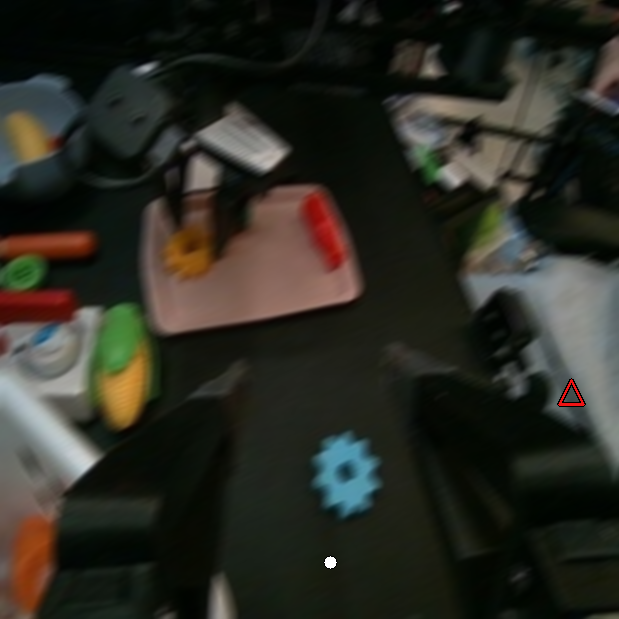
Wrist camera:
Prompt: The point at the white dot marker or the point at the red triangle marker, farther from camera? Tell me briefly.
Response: My answer is the point at the red triangle marker.

